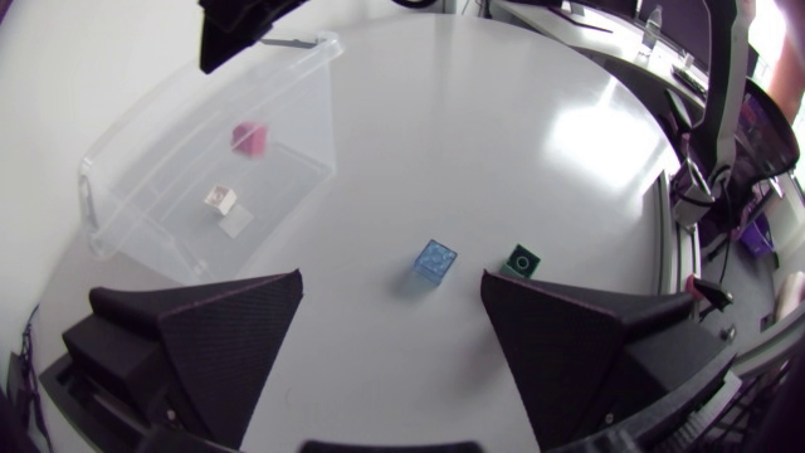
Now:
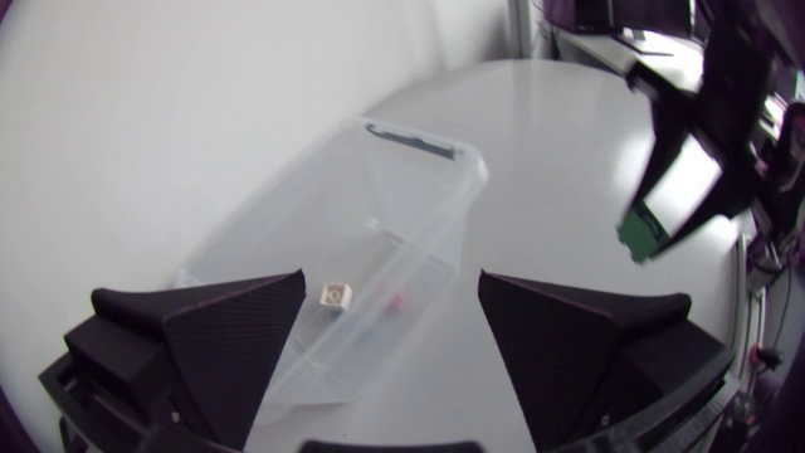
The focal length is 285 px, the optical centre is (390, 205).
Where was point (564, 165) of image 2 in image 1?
[461, 92]
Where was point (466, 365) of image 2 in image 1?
[333, 259]
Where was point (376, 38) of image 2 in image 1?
out of view
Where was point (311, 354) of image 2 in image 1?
[149, 178]
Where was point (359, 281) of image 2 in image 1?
[242, 186]
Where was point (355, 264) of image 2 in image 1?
[242, 171]
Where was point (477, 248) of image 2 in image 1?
[357, 153]
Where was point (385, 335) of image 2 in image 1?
[258, 231]
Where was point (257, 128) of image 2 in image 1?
[176, 60]
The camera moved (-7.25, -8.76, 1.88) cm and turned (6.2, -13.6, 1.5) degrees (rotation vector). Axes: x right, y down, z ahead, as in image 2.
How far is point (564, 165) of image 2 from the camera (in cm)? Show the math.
In image 1: (461, 92)
Lens distortion: too large to triangulate
Depth by eye ≈ 43.2 cm
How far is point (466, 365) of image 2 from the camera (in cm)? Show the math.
In image 1: (333, 259)
Lens distortion: too large to triangulate
Depth by eye ≈ 27.4 cm
